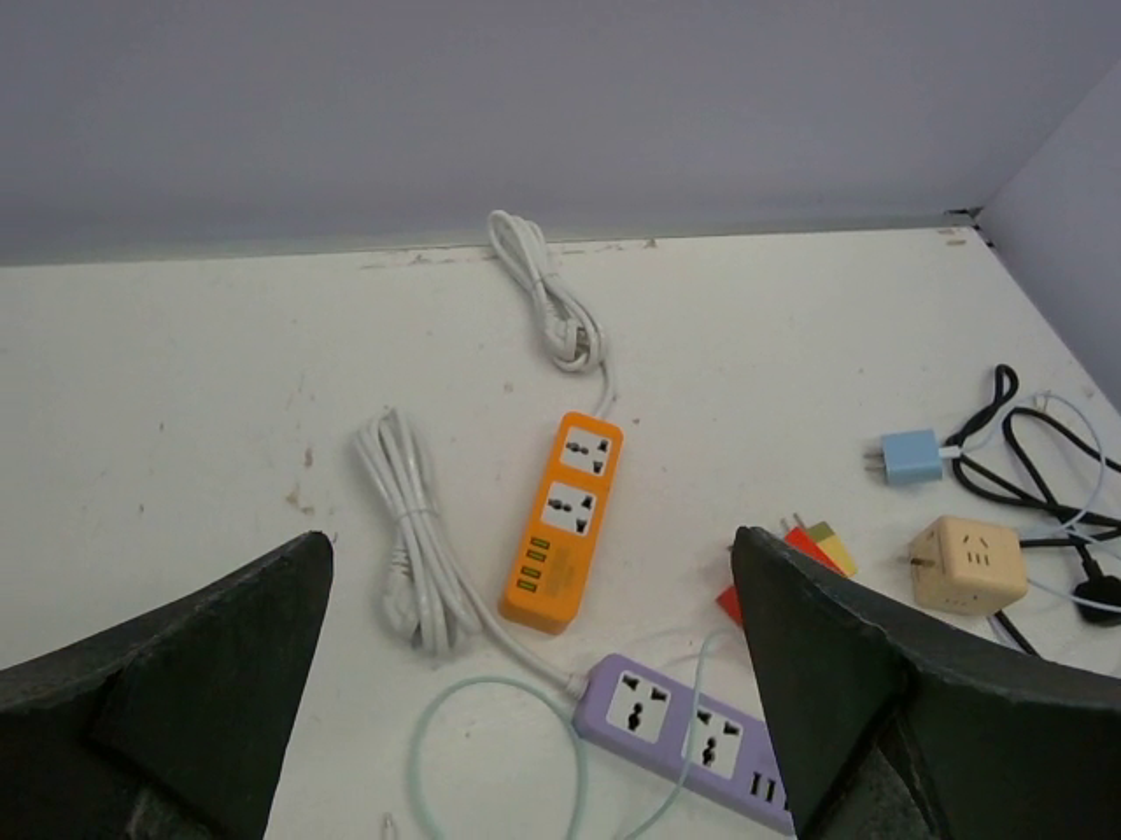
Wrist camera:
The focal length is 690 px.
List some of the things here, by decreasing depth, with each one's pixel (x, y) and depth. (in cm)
- blue charger: [911, 457]; 56.6 cm
- beige cube charger: [958, 566]; 49.0 cm
- yellow plug adapter: [543, 592]; 43.9 cm
- purple power strip: [629, 709]; 41.2 cm
- light blue cable: [423, 811]; 38.6 cm

